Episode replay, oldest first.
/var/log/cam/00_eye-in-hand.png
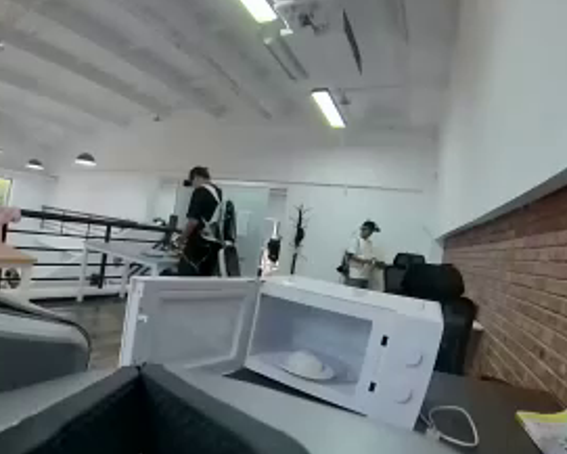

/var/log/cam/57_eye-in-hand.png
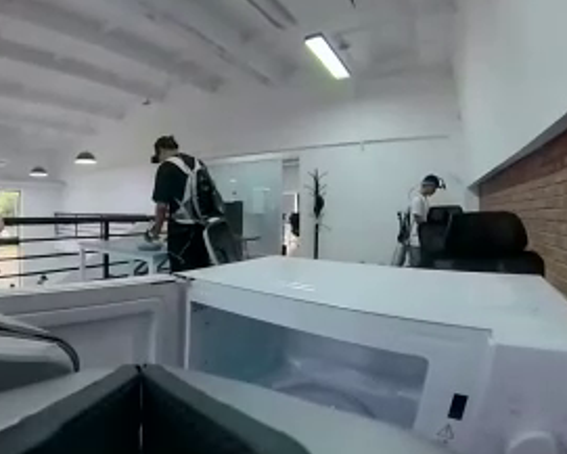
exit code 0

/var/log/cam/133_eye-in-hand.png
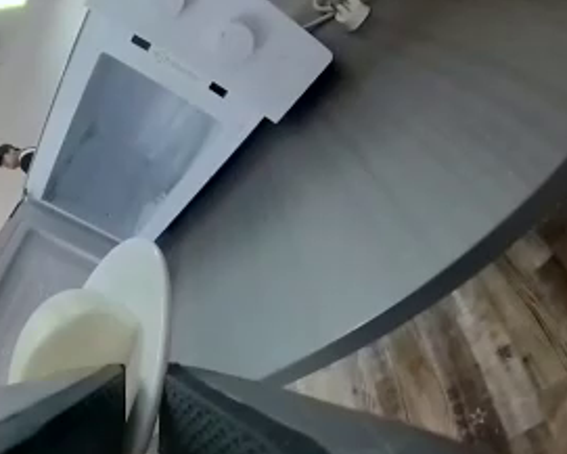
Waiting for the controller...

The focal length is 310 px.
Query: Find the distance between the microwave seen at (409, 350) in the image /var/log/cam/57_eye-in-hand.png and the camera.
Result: around 282 mm
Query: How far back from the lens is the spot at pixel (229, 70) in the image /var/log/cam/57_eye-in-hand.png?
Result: around 4905 mm
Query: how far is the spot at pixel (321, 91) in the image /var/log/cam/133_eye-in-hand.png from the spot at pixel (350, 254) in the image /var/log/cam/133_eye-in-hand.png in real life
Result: around 203 mm
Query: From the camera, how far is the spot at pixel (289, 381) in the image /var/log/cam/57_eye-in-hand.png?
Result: around 550 mm
